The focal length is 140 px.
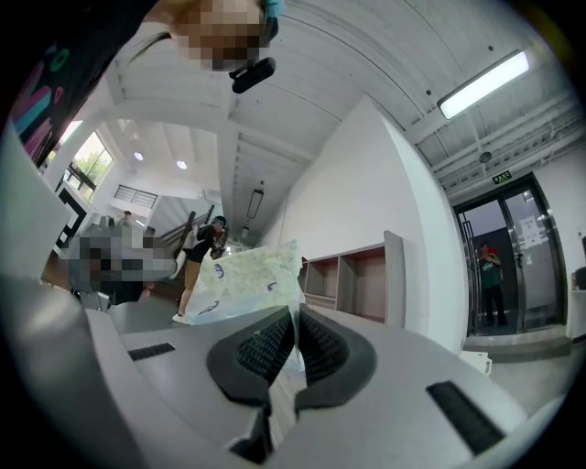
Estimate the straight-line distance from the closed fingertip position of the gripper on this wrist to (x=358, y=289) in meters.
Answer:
0.751

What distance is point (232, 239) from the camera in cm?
493.9

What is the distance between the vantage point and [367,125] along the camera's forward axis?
3.346 ft

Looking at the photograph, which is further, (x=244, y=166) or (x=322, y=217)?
(x=244, y=166)

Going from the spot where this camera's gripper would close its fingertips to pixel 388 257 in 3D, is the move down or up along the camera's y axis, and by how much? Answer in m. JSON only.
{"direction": "down", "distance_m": 0.040}

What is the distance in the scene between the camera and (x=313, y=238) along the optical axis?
1.445m

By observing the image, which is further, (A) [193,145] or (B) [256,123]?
(A) [193,145]

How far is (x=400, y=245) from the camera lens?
538 millimetres

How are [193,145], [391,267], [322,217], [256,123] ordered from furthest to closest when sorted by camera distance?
1. [193,145]
2. [256,123]
3. [322,217]
4. [391,267]

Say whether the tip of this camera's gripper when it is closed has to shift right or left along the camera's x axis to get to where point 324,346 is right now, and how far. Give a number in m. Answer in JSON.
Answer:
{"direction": "right", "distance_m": 0.026}

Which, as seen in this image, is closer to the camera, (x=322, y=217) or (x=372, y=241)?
(x=372, y=241)

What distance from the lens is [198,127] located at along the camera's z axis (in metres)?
1.554

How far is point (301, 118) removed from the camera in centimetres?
158.6

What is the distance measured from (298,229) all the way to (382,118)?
1604 mm

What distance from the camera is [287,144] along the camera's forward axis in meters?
1.849

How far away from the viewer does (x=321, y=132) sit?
1741 mm

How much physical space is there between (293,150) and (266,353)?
2.297 m

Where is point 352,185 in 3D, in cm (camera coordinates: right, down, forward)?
(48.5, -40.8, 106.6)

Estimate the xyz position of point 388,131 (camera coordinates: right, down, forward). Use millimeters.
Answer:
(720, -783, 779)

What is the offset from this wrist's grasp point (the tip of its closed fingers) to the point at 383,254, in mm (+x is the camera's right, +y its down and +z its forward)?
(454, 47, 509)

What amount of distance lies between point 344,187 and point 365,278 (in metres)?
0.817

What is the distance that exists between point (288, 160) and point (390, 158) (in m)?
2.003

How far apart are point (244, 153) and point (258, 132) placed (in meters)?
0.726

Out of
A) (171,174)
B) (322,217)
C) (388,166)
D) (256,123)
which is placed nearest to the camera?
(388,166)

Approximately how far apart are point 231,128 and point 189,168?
6.918 ft

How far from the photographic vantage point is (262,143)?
208.7cm

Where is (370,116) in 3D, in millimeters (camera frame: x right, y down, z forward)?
(748, -1151, 1001)
